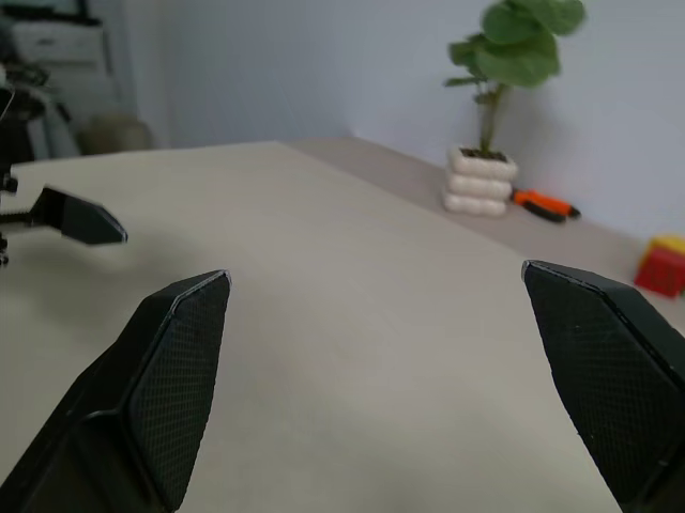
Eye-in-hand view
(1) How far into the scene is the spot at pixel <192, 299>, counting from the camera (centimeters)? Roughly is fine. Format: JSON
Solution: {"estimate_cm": 8}
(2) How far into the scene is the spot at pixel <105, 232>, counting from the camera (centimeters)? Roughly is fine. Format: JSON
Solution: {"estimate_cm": 28}
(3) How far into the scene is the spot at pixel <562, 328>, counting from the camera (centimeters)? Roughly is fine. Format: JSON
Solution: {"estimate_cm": 9}
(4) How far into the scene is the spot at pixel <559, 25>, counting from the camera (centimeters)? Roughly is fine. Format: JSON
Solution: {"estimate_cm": 45}
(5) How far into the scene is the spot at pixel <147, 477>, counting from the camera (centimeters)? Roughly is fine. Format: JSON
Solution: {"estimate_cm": 6}
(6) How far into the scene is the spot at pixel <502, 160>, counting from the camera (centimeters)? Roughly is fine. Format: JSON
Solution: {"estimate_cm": 57}
